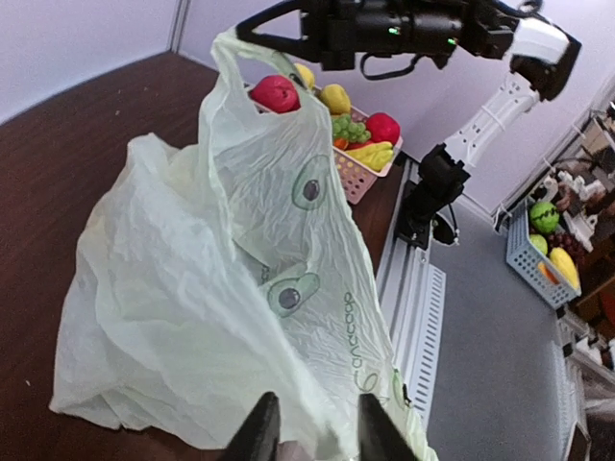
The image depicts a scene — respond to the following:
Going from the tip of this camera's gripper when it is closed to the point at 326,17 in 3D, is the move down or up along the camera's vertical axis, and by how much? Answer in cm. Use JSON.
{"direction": "up", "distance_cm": 23.5}

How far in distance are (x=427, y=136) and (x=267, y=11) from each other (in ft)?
1.976

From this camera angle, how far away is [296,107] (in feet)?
1.815

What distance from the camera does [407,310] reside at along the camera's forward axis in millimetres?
457

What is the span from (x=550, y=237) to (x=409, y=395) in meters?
0.581

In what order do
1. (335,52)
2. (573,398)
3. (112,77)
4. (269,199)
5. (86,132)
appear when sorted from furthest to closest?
(112,77) → (573,398) → (86,132) → (269,199) → (335,52)

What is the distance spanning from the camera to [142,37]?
2.044 feet

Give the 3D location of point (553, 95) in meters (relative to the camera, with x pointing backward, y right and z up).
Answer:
(-0.391, 0.384, 0.234)

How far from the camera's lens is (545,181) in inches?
26.43

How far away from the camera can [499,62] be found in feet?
1.843

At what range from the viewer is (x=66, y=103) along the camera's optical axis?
0.455 metres

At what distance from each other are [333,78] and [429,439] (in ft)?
2.464

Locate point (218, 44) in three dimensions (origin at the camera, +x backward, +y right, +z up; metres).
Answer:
(-0.243, -0.086, 0.174)

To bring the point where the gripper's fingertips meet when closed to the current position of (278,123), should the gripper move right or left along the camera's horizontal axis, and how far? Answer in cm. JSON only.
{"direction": "left", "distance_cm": 3.9}

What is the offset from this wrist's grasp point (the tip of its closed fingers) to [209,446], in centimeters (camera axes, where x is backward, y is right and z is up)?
(-15.3, -9.9, -13.7)

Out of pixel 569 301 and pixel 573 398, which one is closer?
pixel 573 398

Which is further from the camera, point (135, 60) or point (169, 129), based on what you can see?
point (135, 60)

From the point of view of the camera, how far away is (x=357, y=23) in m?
0.225

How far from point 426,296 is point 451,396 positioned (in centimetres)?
16.5

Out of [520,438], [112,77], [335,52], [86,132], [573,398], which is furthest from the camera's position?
[112,77]

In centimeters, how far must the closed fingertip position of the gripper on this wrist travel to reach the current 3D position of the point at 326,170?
23.7

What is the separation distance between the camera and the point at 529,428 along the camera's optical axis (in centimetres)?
38.9

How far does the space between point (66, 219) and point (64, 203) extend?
0.031m

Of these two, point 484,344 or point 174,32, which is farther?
point 174,32

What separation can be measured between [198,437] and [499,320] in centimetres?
53.1

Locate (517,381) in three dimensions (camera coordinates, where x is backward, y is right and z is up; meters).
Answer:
(-0.445, 0.346, -0.243)

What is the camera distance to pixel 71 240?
0.320 metres
